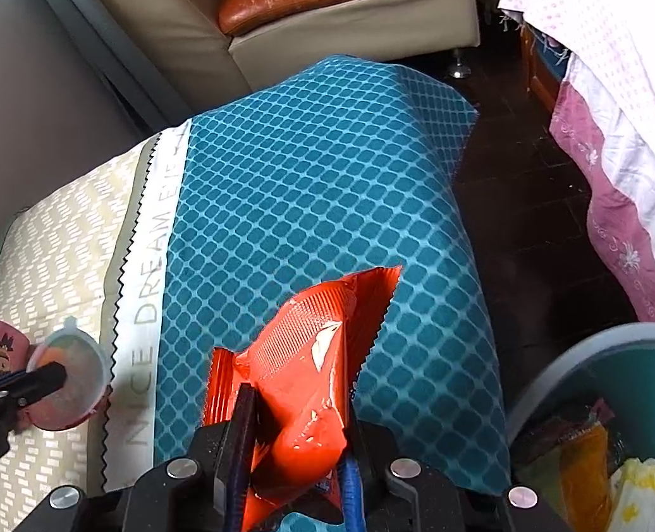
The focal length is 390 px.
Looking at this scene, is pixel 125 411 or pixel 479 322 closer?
pixel 479 322

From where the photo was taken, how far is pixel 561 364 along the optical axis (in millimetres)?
193

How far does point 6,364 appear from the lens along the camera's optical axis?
8.88 inches

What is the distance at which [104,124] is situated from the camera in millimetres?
903

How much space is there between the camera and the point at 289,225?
0.765 feet

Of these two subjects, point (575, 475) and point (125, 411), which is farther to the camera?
point (575, 475)

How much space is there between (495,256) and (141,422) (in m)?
0.74

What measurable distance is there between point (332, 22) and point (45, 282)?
84.2cm

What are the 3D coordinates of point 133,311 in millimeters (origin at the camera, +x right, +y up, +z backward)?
(-133, -30, -241)

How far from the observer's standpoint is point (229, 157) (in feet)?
0.97

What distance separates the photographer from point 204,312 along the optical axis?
220 mm

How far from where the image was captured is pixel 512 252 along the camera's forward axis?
2.470ft

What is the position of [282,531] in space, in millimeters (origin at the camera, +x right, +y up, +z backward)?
(-18, -119, -144)

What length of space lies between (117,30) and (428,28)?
764 millimetres

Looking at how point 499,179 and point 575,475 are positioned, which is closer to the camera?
point 575,475

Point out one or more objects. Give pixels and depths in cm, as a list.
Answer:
- orange wrapper [312,378]: 9.6 cm
- sheet [318,157]: 25.9 cm

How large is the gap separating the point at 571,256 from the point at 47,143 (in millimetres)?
1166

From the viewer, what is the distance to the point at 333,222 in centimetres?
22.4
